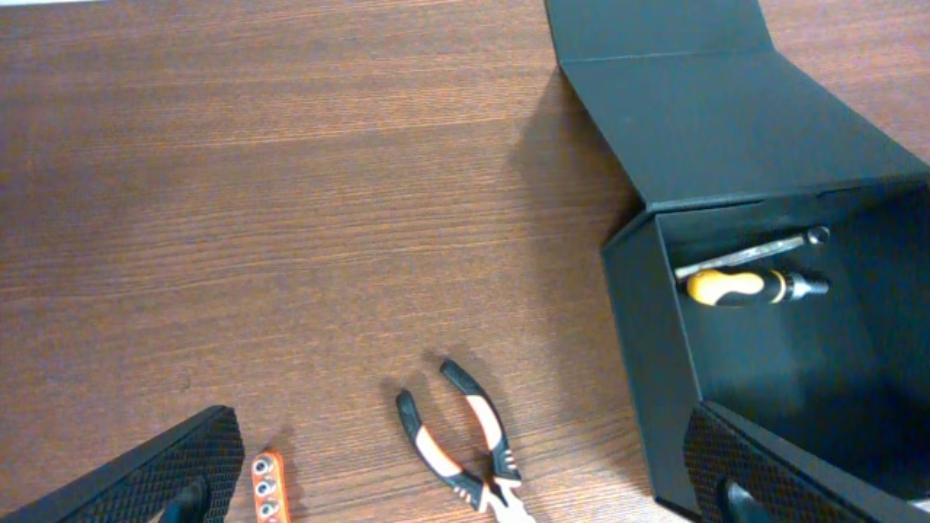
Query: As a diptych made by cutting this image in two, which panel omits the lid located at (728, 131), right or left?
Result: Left.
Query: Relative to the lid, is the camera's pointing error a leftward one?
Result: Yes.
